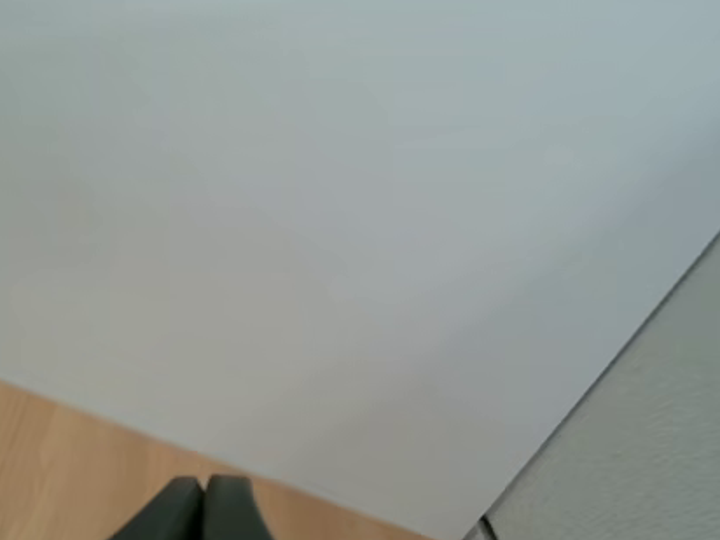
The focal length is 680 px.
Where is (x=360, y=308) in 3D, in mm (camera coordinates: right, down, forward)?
(0, 31, 536)

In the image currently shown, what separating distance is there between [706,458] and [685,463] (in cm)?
1.7

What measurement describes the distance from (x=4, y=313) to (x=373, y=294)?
0.28m

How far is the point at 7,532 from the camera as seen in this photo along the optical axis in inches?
15.37

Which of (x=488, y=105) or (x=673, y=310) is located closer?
(x=488, y=105)

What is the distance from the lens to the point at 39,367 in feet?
1.66

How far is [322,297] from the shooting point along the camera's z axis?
1.726ft

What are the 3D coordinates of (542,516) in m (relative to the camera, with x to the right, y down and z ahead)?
(0.161, 0.219, 0.606)

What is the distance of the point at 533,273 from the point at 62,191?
36.2 cm

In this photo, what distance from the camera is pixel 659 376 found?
0.56m

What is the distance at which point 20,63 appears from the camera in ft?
1.37

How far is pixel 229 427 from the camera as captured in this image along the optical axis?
1.834 feet

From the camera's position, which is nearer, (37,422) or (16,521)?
(16,521)

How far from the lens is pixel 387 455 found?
0.60 m

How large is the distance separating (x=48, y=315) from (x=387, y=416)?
0.955 ft

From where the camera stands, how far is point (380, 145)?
1.594 ft

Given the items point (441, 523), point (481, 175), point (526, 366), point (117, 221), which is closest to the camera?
point (117, 221)

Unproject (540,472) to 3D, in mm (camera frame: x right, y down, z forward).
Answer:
(164, 186, 628)

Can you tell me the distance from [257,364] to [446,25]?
11.17 inches

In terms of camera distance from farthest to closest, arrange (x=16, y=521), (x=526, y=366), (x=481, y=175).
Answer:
(x=526, y=366), (x=481, y=175), (x=16, y=521)

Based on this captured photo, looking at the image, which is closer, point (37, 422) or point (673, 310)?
point (37, 422)

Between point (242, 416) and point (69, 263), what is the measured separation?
0.623 ft

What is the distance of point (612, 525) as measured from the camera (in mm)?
542
